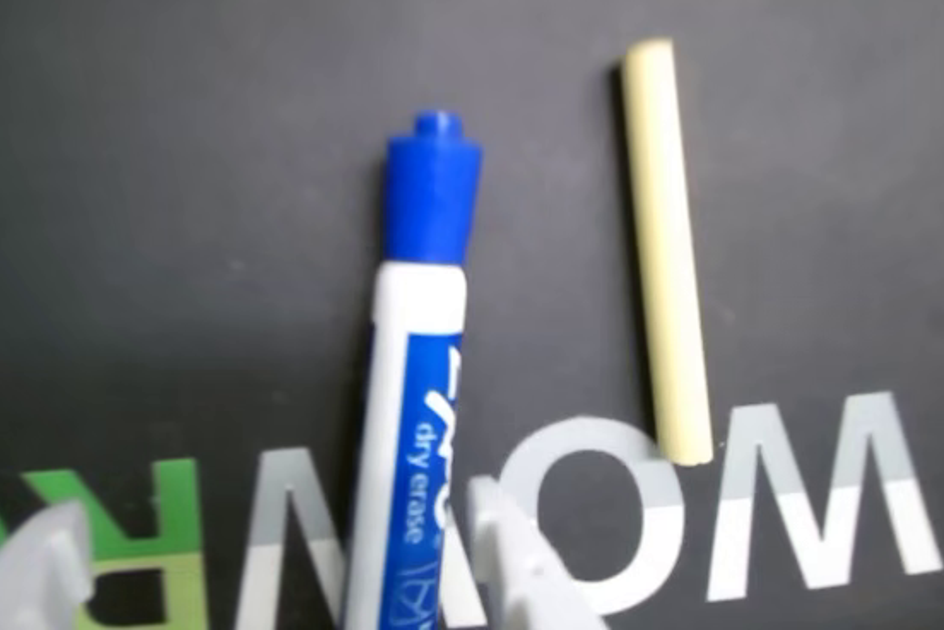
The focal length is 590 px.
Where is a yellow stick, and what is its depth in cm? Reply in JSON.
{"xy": [666, 254], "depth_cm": 11.2}
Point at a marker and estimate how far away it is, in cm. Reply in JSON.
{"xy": [414, 408], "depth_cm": 10.2}
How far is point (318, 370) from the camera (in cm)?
11.9
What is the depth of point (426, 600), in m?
0.103
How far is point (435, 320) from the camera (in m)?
0.102
